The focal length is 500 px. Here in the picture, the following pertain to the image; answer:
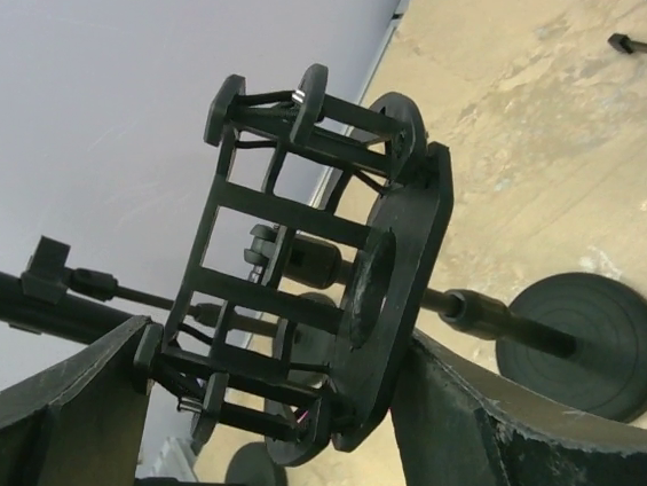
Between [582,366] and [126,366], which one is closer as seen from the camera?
[126,366]

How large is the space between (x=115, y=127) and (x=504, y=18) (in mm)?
432

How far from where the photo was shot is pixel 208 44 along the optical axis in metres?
0.586

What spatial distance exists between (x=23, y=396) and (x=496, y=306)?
26.6cm

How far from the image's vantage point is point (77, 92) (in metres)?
0.526

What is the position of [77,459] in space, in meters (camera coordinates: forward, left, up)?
(0.085, 0.045, -0.039)

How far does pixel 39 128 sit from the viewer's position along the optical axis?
0.517 metres

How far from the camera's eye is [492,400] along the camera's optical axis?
0.091m

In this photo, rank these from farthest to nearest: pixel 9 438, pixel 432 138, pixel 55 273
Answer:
pixel 432 138 > pixel 55 273 > pixel 9 438

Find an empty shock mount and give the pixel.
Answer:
(306, 267)

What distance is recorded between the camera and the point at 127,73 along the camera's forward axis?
1.797 ft

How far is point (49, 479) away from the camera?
74 millimetres

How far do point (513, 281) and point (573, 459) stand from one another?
0.376m

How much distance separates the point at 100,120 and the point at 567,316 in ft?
1.649

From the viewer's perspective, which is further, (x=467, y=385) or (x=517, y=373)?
(x=517, y=373)

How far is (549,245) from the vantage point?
408mm

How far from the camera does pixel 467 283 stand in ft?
1.483

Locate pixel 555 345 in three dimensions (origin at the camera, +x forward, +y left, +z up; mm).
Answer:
(347, -154, -69)
